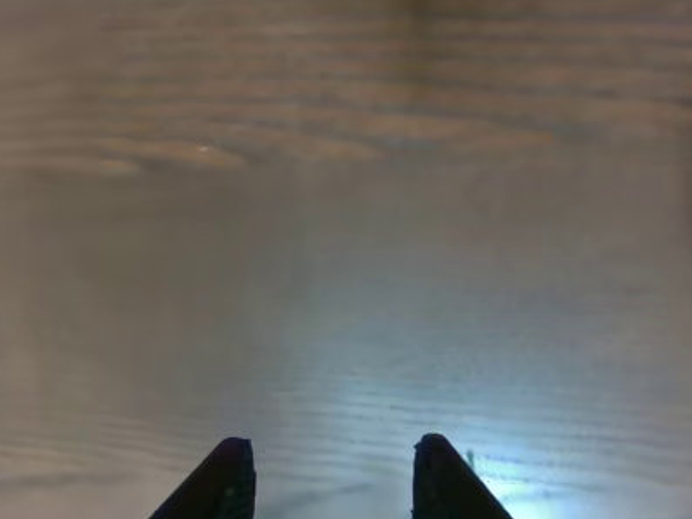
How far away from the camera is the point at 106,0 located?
306mm

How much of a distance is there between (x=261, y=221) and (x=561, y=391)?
0.18 metres

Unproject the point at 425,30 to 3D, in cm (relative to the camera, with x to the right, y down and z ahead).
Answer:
(4.0, -11.5, 28.5)

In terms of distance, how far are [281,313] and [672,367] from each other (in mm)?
201

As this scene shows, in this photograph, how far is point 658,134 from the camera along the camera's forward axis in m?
0.28

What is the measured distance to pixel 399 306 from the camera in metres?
0.30

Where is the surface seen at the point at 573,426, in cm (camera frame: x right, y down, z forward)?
(11.8, 8.6, 29.4)

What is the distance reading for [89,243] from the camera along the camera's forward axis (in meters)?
0.32

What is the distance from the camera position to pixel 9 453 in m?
0.34

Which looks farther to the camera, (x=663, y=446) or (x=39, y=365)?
(x=39, y=365)

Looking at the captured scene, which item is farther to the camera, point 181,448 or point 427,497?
point 181,448

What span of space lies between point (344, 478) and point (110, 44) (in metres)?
0.28

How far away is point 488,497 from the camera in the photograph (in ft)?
0.24

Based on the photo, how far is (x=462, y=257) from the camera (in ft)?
0.96

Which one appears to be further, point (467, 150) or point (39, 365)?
point (39, 365)

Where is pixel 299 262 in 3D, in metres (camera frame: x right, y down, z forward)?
(-0.026, 0.002, 0.306)

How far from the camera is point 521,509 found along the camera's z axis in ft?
0.99

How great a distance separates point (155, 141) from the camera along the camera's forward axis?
1.016 feet

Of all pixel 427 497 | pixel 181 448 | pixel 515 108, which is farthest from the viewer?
pixel 181 448

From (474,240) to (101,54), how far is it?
228 millimetres

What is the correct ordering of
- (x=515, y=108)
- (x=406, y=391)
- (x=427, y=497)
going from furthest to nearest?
(x=406, y=391) > (x=515, y=108) > (x=427, y=497)

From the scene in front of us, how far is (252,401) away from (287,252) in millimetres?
88

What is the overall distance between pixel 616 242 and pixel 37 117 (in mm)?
323
